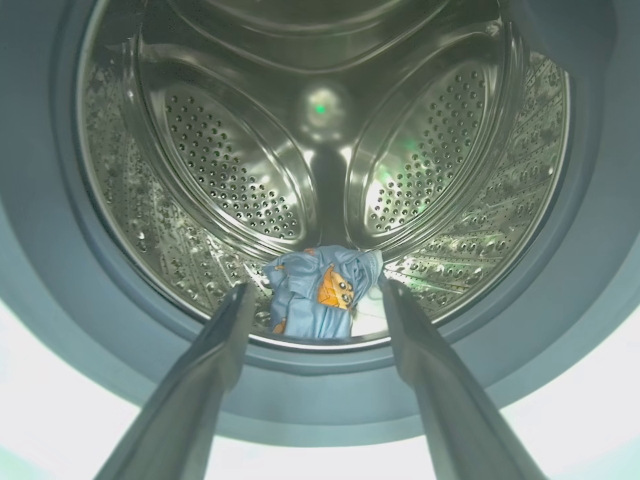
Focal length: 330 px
Looking at the point at [625, 20] and the point at [495, 367], the camera sits closer to the point at [625, 20].
Looking at the point at [599, 289] and the point at [335, 422], the camera sits closer to the point at [599, 289].
Looking at the point at [520, 393] and the point at [185, 329], the camera sits closer to the point at [520, 393].
The camera is separated from the point at [21, 413] by 173 mm.
distance from the point at [520, 393] to the point at [335, 422] is roughly 120 mm
The segment joining the point at [625, 20] and the point at [21, 413] has a length of 325 mm.
